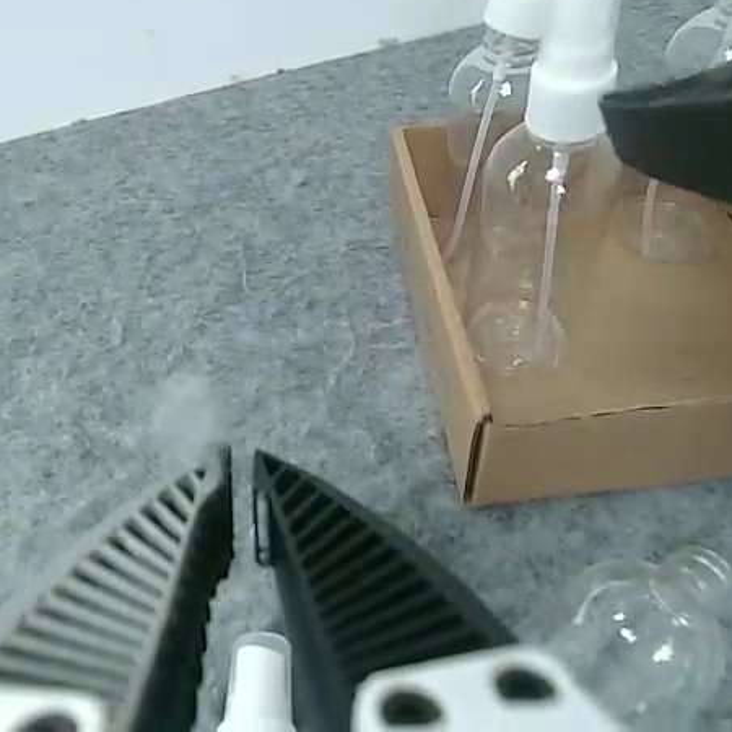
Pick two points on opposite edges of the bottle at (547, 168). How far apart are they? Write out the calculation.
Real size ≈ 3.8 cm
Opposite edges: (490, 155), (613, 184)
Size in pixels = √((613 − 490)² + (184 − 155)²) = 126 px
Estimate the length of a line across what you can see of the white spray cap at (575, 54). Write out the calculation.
Real size ≈ 2.0 cm
Opposite edges: (541, 46), (615, 64)
Size in pixels = √((615 − 541)² + (64 − 46)²) = 76 px
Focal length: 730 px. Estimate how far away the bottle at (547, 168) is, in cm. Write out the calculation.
Depth = focal length × real size ÷ size in pixels = 730 × 3.8 ÷ 126 = 22.0 cm
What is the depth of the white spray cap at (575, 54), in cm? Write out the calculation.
Depth = focal length × real size ÷ size in pixels = 730 × 2.0 ÷ 76 = 19.2 cm
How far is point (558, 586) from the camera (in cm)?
23.0
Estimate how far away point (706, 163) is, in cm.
11.3
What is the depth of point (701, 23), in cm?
26.3
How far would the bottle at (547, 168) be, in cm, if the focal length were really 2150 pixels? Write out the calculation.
Depth = focal length × real size ÷ size in pixels = 2150 × 3.8 ÷ 126 = 64.8 cm
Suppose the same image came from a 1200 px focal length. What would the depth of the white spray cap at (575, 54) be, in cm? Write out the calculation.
Depth = focal length × real size ÷ size in pixels = 1200 × 2.0 ÷ 76 = 31.6 cm
